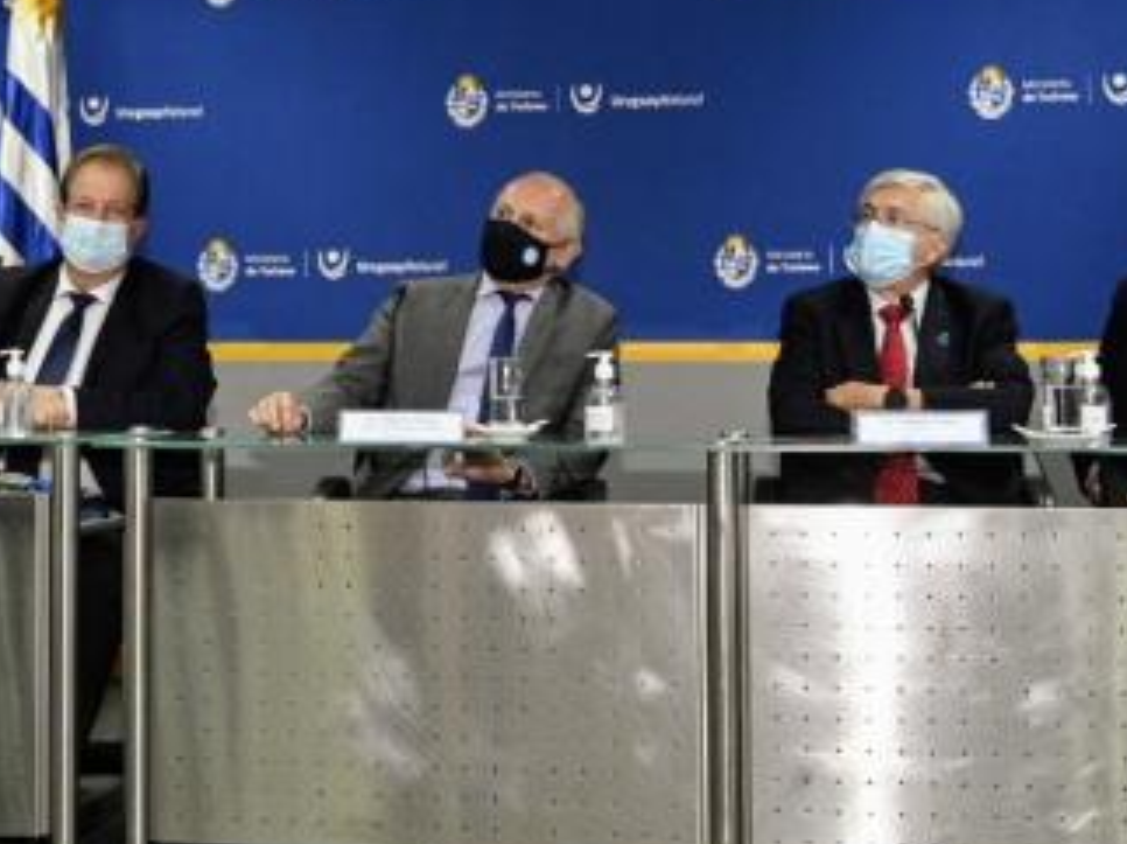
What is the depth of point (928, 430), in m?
4.352
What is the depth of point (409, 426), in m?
4.496
